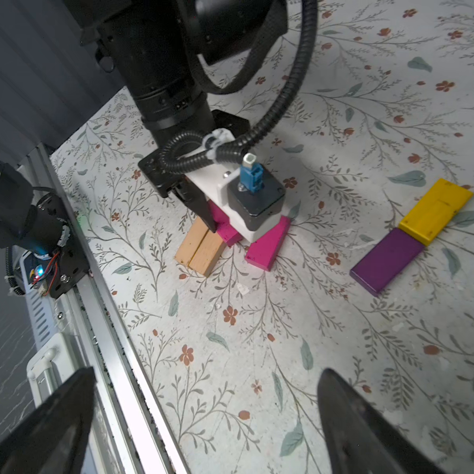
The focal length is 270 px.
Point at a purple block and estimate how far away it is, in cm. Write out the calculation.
Pixel: (397, 249)
Edges: (361, 285), (410, 236)
Span in pixels = √((410 − 361)² + (285 − 236)²) = 69 px
Real span ≈ 6.3 cm
Depth = focal length × real span ÷ span in pixels = 270 × 6.3 ÷ 69 = 24.7 cm
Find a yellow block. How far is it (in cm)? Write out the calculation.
Pixel: (446, 196)
Edges: (411, 236), (457, 185)
Span in pixels = √((457 − 411)² + (236 − 185)²) = 69 px
Real span ≈ 6.4 cm
Depth = focal length × real span ÷ span in pixels = 270 × 6.4 ÷ 69 = 25.0 cm
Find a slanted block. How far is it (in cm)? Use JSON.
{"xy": [262, 251], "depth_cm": 29.6}
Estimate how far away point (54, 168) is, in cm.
57.1
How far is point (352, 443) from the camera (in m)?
0.07
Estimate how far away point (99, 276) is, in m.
0.40
